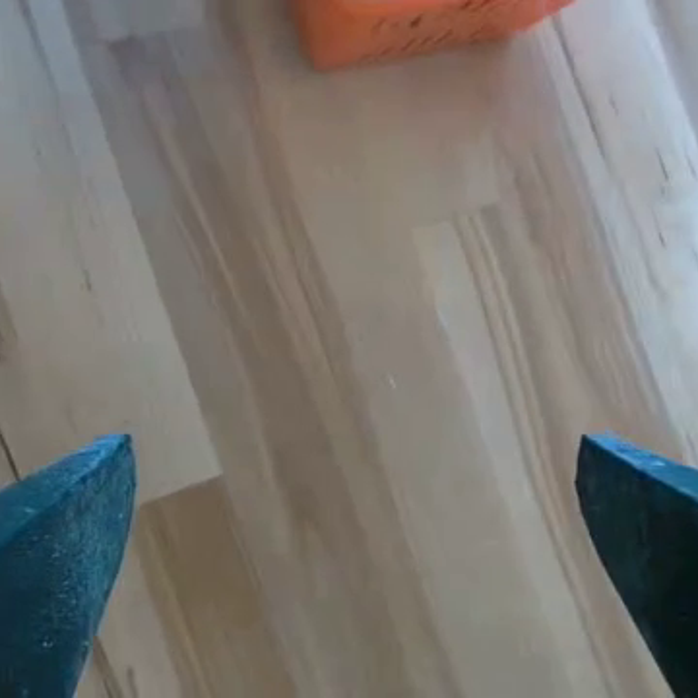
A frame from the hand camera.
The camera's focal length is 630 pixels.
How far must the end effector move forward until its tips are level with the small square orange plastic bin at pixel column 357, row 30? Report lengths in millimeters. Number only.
128
